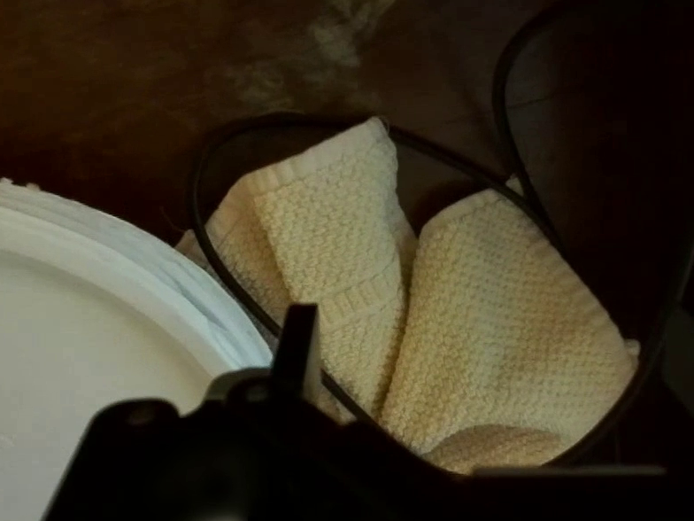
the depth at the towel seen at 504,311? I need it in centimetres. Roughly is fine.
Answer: It's about 29cm away.
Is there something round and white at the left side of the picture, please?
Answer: Yes, there is.
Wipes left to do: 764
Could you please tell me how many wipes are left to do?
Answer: There are 764 wipes left to do.
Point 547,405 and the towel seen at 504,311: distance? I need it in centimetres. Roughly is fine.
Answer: Roughly 4cm.
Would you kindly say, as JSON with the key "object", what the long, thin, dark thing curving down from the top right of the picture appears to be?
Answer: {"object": "black cable"}
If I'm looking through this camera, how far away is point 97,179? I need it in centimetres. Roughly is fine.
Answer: Around 27cm.
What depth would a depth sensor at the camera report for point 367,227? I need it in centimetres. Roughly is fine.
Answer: Depth: 26cm.
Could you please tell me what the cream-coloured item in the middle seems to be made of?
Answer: Textured woven fabric
